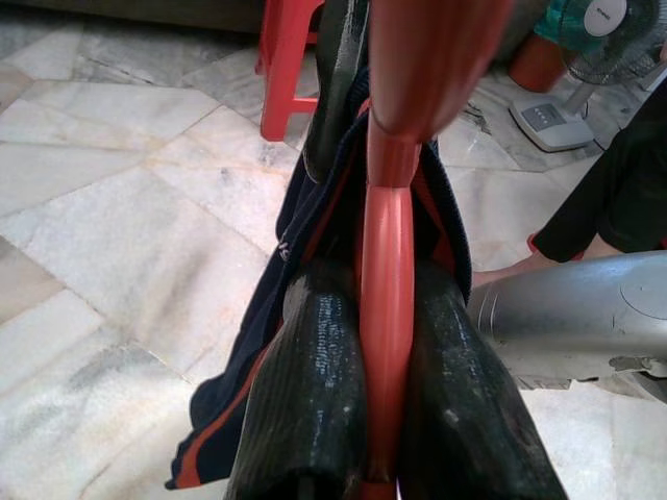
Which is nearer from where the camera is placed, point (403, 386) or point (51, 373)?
point (403, 386)

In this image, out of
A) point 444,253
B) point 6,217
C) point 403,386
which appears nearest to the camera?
point 403,386

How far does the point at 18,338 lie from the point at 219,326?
0.36 metres

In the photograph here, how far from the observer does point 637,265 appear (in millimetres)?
279

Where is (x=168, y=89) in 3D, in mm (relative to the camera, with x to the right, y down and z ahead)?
(-485, -458, 1193)

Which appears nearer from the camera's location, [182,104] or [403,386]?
[403,386]

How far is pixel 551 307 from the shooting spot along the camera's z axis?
30.2 cm

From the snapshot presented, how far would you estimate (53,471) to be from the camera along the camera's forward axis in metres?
0.68

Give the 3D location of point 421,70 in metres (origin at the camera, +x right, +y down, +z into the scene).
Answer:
(0.013, -0.028, 0.064)

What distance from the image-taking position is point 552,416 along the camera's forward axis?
100.1cm

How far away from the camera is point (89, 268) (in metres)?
0.87

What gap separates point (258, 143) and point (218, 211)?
0.26 meters

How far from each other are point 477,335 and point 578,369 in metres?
0.29

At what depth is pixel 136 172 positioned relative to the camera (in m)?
1.02

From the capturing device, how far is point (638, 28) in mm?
1101

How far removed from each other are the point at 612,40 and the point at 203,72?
116.6 centimetres

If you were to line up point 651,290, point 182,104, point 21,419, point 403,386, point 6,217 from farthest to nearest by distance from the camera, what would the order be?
point 182,104, point 6,217, point 21,419, point 651,290, point 403,386

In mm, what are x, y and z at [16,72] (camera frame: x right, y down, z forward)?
(-854, -469, 1107)

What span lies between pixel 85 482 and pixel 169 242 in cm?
47.9

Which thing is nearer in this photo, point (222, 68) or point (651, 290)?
point (651, 290)

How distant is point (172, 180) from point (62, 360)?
47.0 centimetres

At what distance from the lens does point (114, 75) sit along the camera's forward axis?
1.18 metres

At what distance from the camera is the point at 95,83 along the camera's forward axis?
3.755ft
